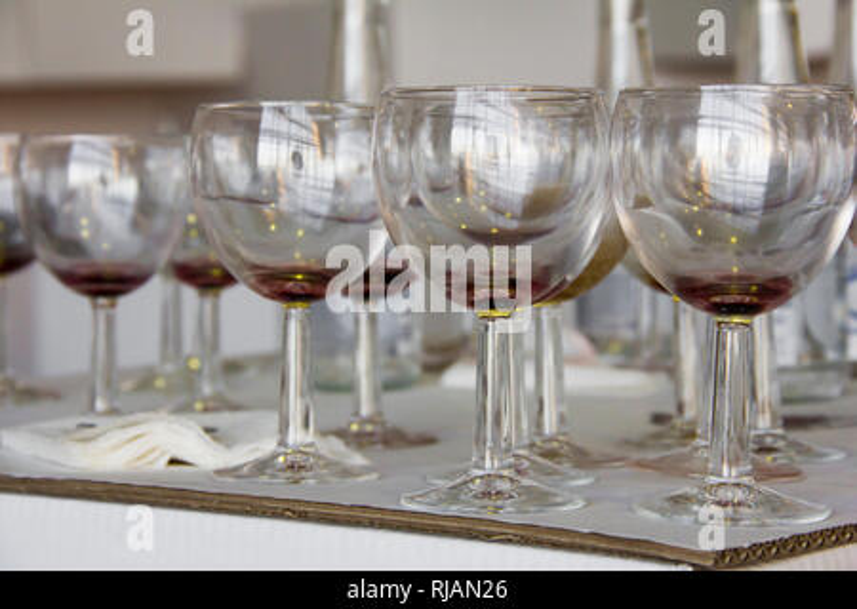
**Question:** How far does the camera sit from the glass rim at [494, 90], in cm? Just the number.
**Answer:** 72.0

**Question:** How far are the glass base at [732, 507] and the red wine residue at [734, 294] from each other, in cm? Just the number.
**Answer:** 6.6

**Question:** camera to the red wine residue at [734, 294] distance pls
In cm, please. Just the number.
**Answer:** 72.4

